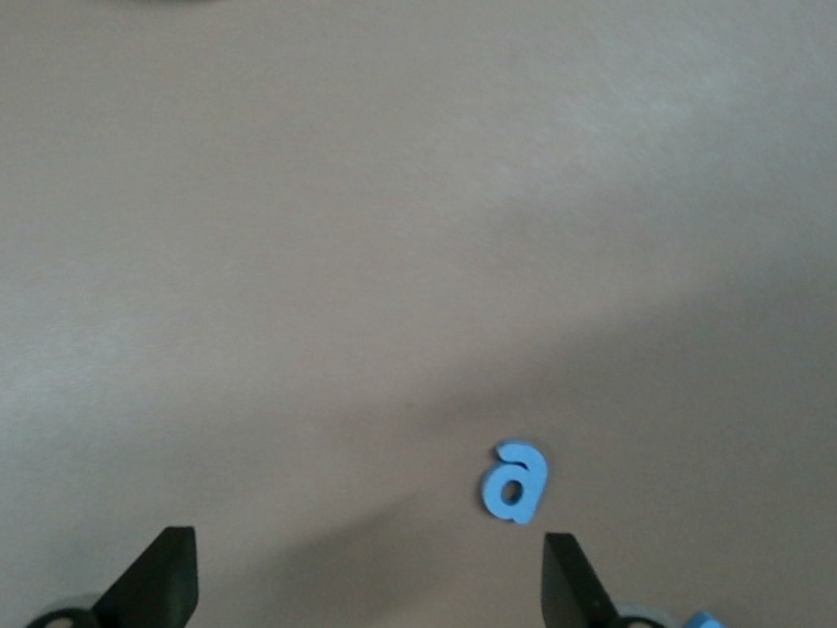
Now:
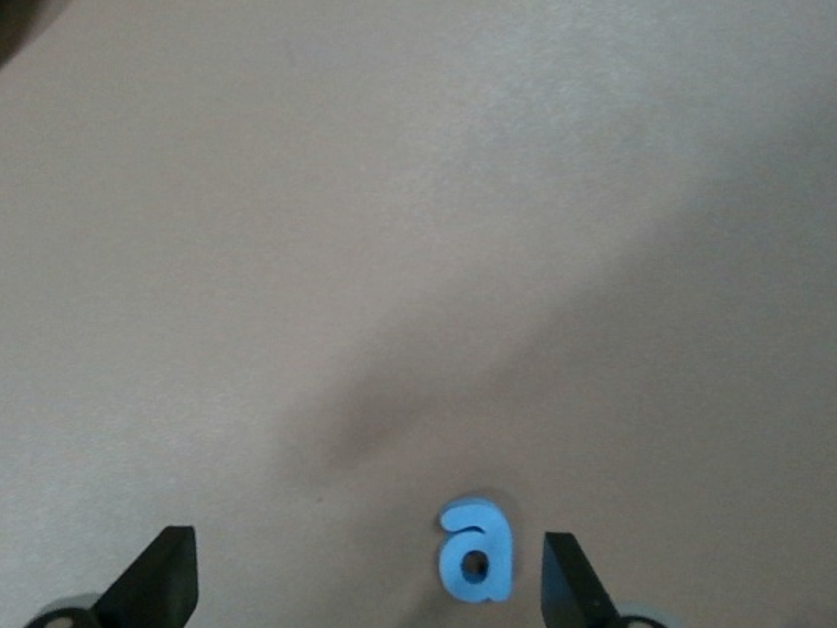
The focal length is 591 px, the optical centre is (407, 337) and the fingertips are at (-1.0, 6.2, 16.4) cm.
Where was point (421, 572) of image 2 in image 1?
[467, 486]
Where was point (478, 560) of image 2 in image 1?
[515, 489]
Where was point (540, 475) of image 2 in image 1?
[579, 441]
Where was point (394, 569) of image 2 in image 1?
[447, 477]
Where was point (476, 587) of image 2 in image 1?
[508, 508]
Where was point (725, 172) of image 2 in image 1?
[778, 259]
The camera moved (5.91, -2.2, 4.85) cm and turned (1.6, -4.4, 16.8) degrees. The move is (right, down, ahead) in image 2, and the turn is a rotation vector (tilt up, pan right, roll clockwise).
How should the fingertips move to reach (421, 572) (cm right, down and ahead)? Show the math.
Match in image 1: (467, 486)
Lens distortion: small
Without the rotation = (467, 486) rotated by (-1.6, 4.4, -16.8) degrees = (557, 475)
Shift in x = 557 − 421 = 136 px
Pixels from centre = 557 − 407 = 150 px
Depth = (focal length × move right − pixels from centre × move ahead) / shift = (591 × 5.91 − 150 × 4.85) / 136 = (3492.81 − 727.5) / 136 = 2765.31 / 136 = 20.3 cm
Right of the camera = (x − centre x) × depth / focal length = (421 − 407) × 20.3 / 591 = 0.5 cm
Down from the camera = (y − centre y) × depth / focal length = (572 − 337) × 20.3 / 591 = 8.1 cm
From the fingertips = (right, down, depth) − fingertips = (0.5, 8.1, 20.3) − (-1.0, 6.2, 16.4) = (1.5, 1.9, 3.9) cm
Between the fingers? no
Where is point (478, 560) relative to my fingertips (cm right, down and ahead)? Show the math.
Match in image 1: (515, 489)
Lens distortion: small
Without the rotation = (515, 489) rotated by (-1.6, 4.4, -16.8) degrees = (606, 464)
Shift in x = 606 − 478 = 128 px
Pixels from centre = 606 − 407 = 199 px
Depth = (focal length × move right − pixels from centre × move ahead) / shift = (591 × 5.91 − 199 × 4.85) / 128 = (3492.81 − 965.15) / 128 = 2527.66 / 128 = 19.7 cm
Right of the camera = (x − centre x) × depth / focal length = (478 − 407) × 19.7 / 591 = 2.4 cm
Down from the camera = (y − centre y) × depth / focal length = (560 − 337) × 19.7 / 591 = 7.4 cm
From the fingertips = (right, down, depth) − fingertips = (2.4, 7.4, 19.7) − (-1.0, 6.2, 16.4) = (3.4, 1.2, 3.3) cm
Between the fingers? no
